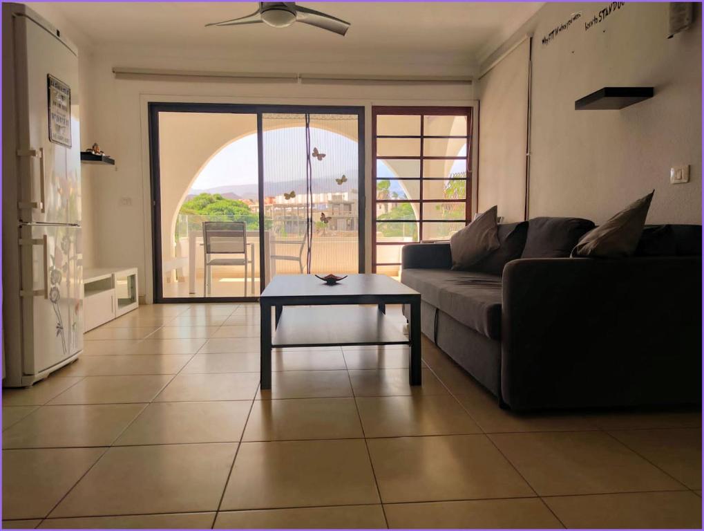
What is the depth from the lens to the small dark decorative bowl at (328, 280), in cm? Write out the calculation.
Opposite edges: (316, 277), (347, 275)
True size parallel to the image plane ≈ 18.8 cm
Size in pixels = √((347 − 316)² + (277 − 275)²) = 31 px
Focal length ≈ 480 px
Distance from the camera = focal length × true size ÷ size in pixels = 480 × 18.8 ÷ 31 = 291.1 cm
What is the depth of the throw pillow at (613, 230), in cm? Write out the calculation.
Opposite edges: (570, 256), (651, 202)
True size parallel to the image plane ≈ 40.7 cm
Size in pixels = √((651 − 570)² + (256 − 202)²) = 97 px
Distance from the camera = focal length × true size ÷ size in pixels = 480 × 40.7 ÷ 97 = 201.4 cm
